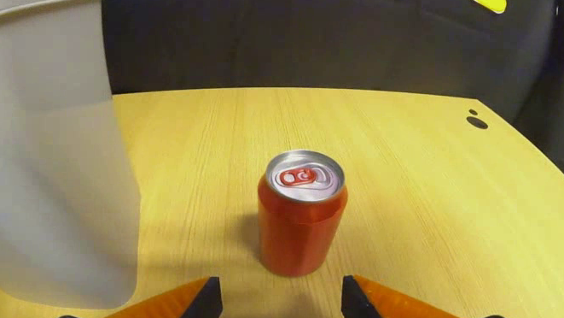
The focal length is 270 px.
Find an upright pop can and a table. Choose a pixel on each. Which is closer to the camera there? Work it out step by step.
Upright pop can: pixel (301, 212), depth ≈ 18.1 cm
Table: pixel (464, 203), depth ≈ 32.8 cm
Comparison: 18.1 < 32.8
Closer: upright pop can
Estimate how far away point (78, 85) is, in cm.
14.2
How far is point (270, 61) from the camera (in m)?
0.497
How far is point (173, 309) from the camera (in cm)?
10.3
